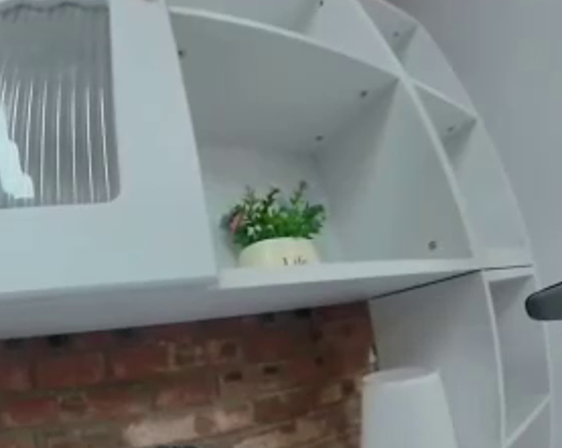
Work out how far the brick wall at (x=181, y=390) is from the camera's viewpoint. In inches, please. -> Roughly 16.7 in.
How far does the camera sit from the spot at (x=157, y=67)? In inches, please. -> Roughly 9.6 in from the viewpoint.
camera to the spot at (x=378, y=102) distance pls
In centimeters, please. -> The camera is 56.7 cm from the spot at (x=378, y=102).
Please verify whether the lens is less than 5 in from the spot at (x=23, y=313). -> no
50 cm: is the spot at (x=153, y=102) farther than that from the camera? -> no
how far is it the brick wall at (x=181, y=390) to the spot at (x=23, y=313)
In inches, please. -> That's roughly 13.4 in.
